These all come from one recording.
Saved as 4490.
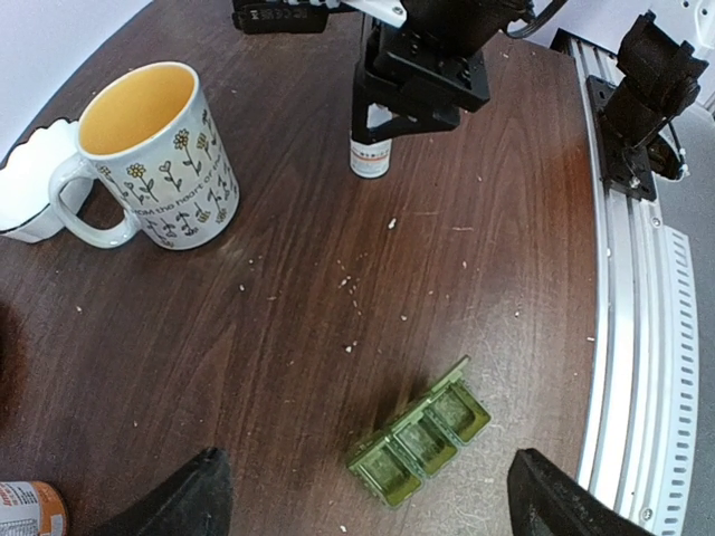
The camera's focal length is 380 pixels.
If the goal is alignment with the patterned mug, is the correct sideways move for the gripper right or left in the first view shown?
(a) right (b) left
b
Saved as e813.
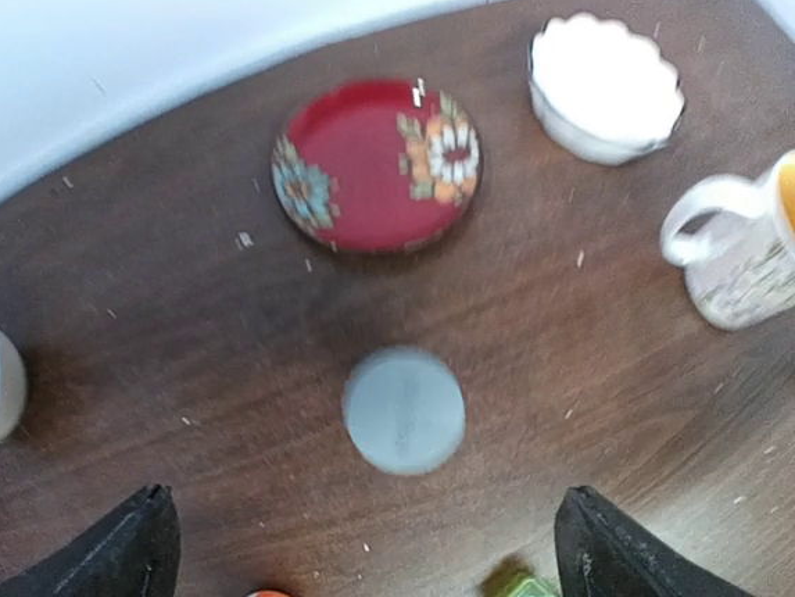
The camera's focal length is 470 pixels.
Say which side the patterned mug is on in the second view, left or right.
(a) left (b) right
b
